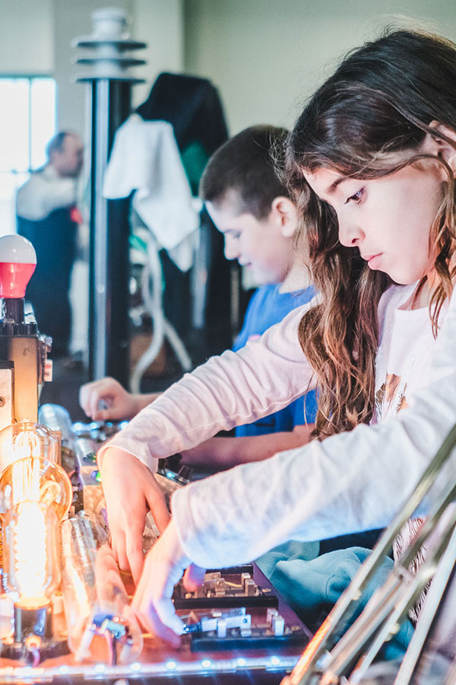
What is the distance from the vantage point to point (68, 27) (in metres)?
3.67

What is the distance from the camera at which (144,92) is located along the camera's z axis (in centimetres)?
360

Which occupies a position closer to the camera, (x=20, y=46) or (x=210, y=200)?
(x=210, y=200)

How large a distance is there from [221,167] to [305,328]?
918mm

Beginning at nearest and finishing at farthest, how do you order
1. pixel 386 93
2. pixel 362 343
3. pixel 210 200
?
pixel 386 93
pixel 362 343
pixel 210 200

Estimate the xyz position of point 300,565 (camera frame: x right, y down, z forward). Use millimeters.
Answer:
(86, 263, 905)

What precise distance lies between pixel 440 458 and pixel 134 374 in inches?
129

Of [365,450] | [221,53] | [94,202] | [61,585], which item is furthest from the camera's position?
[221,53]

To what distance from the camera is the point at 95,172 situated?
286 centimetres

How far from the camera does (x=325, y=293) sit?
1.17 m

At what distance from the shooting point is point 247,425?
6.12 feet

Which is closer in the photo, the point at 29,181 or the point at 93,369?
the point at 93,369

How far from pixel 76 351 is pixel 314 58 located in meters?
1.83

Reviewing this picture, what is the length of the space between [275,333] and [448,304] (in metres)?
0.34

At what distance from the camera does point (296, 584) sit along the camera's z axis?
2.82ft

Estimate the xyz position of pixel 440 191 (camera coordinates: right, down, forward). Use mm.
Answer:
(245, -174, 886)

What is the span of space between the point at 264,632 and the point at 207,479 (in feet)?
0.52

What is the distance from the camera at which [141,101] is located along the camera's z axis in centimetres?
355

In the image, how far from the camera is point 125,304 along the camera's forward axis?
3055 millimetres

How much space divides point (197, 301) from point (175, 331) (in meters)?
0.19

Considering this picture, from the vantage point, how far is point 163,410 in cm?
104

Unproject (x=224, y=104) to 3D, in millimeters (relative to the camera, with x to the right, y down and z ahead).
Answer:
(-16, -1121, 3623)

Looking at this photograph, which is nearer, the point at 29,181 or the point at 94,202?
the point at 94,202
